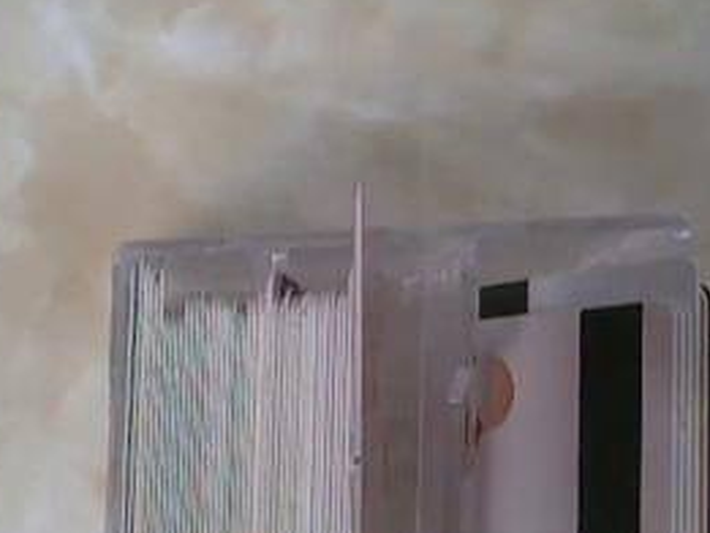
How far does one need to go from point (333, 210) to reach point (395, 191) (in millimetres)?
14

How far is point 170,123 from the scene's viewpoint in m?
0.249

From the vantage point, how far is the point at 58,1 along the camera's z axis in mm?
261

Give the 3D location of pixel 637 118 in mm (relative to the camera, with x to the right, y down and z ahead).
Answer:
(59, -31, 228)

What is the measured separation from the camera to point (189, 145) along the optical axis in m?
0.248

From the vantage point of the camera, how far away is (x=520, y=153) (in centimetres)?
23.2

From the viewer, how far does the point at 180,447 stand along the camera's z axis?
0.557ft

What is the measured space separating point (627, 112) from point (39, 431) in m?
0.148

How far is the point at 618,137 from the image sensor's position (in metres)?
0.228

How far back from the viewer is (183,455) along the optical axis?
6.67 inches

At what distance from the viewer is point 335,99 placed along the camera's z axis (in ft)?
0.794

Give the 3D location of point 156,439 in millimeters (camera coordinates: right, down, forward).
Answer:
(-32, 28, 171)

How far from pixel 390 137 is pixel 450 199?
0.020 metres

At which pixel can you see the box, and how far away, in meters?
(246, 523), 0.165 meters

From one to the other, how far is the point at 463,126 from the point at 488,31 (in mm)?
22
